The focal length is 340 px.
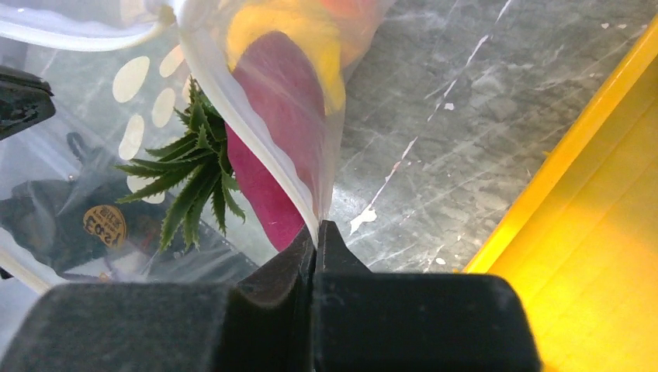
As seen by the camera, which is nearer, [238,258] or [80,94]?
[238,258]

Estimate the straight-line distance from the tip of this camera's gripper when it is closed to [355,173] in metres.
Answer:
0.185

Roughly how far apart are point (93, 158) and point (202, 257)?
191mm

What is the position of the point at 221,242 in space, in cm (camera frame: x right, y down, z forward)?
(-13.4, 6.9, 39.6)

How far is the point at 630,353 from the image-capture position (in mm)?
276

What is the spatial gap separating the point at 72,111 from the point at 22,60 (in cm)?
11.3

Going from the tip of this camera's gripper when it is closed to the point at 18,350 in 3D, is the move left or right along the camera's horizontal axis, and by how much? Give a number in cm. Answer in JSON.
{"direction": "left", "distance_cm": 2.3}

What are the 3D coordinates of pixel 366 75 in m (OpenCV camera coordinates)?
(0.029, -0.101, 0.312)

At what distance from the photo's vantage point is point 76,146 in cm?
42.7

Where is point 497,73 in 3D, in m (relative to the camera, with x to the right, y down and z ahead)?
(0.135, -0.092, 0.277)

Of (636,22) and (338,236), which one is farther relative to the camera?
(636,22)

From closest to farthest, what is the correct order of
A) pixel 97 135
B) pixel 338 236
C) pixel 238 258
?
pixel 338 236
pixel 238 258
pixel 97 135

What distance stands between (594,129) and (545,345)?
20.0cm

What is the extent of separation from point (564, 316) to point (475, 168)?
14.9 centimetres

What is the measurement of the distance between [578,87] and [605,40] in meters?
0.036

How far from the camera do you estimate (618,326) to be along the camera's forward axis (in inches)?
10.86

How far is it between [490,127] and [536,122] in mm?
35

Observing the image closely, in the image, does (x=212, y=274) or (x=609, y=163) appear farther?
(x=212, y=274)

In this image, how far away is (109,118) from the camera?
0.426 metres

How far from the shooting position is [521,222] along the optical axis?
232 millimetres

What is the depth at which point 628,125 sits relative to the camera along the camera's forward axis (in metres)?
0.252

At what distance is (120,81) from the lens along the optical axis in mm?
410

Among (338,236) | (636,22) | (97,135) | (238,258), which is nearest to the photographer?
(338,236)

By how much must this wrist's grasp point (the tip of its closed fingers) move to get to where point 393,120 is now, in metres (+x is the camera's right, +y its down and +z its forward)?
(0.060, -0.078, 0.161)

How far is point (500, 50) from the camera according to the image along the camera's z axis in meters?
0.274

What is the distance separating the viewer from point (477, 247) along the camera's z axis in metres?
0.304

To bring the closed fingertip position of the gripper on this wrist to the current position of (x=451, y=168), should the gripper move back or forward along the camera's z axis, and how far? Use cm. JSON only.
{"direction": "forward", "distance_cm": 15.1}
